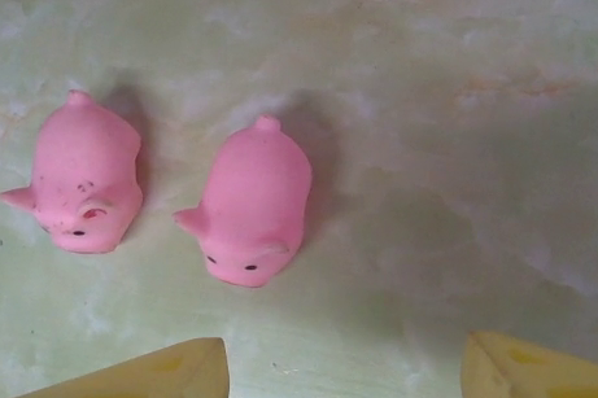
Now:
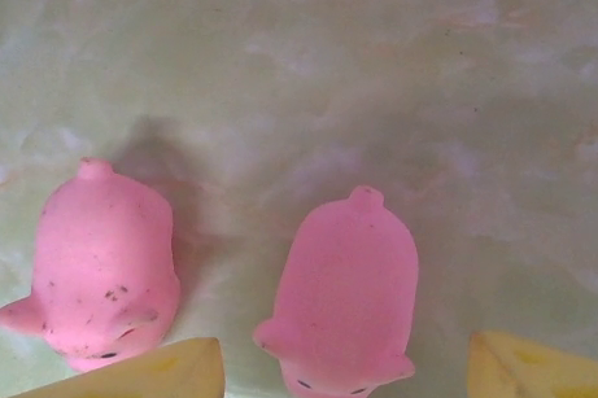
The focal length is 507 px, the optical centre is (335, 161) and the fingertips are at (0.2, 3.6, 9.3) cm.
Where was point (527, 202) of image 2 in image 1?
[412, 142]
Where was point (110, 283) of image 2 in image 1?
[81, 178]
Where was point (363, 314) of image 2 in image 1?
[256, 206]
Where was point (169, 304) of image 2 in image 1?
[128, 202]
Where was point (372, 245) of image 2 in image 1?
[265, 156]
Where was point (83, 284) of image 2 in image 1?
[63, 178]
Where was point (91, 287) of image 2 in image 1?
[68, 180]
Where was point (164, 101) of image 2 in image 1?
[142, 57]
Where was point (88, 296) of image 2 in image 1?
[66, 186]
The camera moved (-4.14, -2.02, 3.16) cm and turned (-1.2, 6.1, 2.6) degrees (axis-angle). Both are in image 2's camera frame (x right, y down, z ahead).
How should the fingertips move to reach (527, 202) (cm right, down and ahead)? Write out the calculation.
In image 1: (412, 142)
Lens distortion: small
With the camera's turn undone = (412, 142) rotated by (1.2, -6.1, -2.6) degrees = (356, 129)
Shift in x = 356 − 527 = -171 px
Pixels from centre = 356 − 335 = 21 px
Depth = (focal length × move right − pixels from centre × move ahead) ÷ shift = (507 × (-4.14) − 21 × 3.16) ÷ (-171) = (-2098.98 − 66.36) ÷ (-171) = -2165.34 ÷ (-171) = 12.7 cm
Right of the camera = (x − centre x) × depth ÷ focal length = (527 − 335) × 12.7 ÷ 507 = 4.8 cm
Down from the camera = (y − centre y) × depth ÷ focal length = (202 − 161) × 12.7 ÷ 507 = 1.0 cm
Offset = (right, down, depth) − fingertips = (4.8, 1.0, 12.7) − (0.2, 3.6, 9.3) = (4.6, -2.6, 3.4) cm
Between the fingers? no
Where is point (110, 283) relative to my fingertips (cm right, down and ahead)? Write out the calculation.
In image 1: (81, 178)
Lens distortion: small
With the camera's turn undone = (81, 178) rotated by (1.2, -6.1, -2.6) degrees = (11, 182)
Shift in y = 182 − 283 = -101 px
Pixels from centre = 182 − 161 = 21 px
Depth = (focal length × move down − pixels from centre × move ahead) ÷ shift = (507 × (-2.02) − 21 × 3.16) ÷ (-101) = (-1024.14 − 66.36) ÷ (-101) = -1090.5 ÷ (-101) = 10.8 cm
Right of the camera = (x − centre x) × depth ÷ focal length = (110 − 335) × 10.8 ÷ 507 = -4.8 cm
Down from the camera = (y − centre y) × depth ÷ focal length = (283 − 161) × 10.8 ÷ 507 = 2.6 cm
Offset = (right, down, depth) − fingertips = (-4.8, 2.6, 10.8) − (0.2, 3.6, 9.3) = (-5.0, -1.0, 1.5) cm
Between the fingers? no
